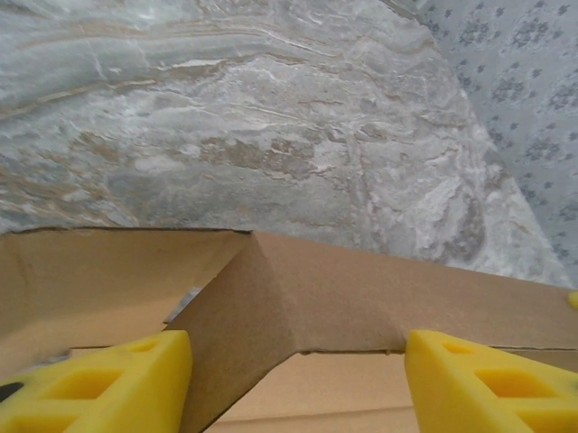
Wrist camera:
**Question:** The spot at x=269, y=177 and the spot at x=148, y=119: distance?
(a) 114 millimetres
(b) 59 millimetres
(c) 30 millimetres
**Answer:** a

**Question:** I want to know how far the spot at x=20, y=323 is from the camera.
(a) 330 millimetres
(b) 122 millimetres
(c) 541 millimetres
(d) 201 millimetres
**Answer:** d

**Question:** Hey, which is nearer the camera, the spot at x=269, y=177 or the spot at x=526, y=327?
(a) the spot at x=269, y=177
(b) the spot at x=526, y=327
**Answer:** b

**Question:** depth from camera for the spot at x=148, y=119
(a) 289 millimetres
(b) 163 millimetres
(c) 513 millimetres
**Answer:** a

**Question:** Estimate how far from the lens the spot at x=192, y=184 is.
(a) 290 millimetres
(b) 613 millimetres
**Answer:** a

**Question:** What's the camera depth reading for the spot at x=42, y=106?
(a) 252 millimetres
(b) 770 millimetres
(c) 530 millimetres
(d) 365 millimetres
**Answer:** a

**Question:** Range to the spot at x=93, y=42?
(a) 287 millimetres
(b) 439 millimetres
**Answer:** a

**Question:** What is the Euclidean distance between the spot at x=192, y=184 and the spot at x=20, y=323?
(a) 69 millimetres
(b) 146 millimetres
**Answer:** b

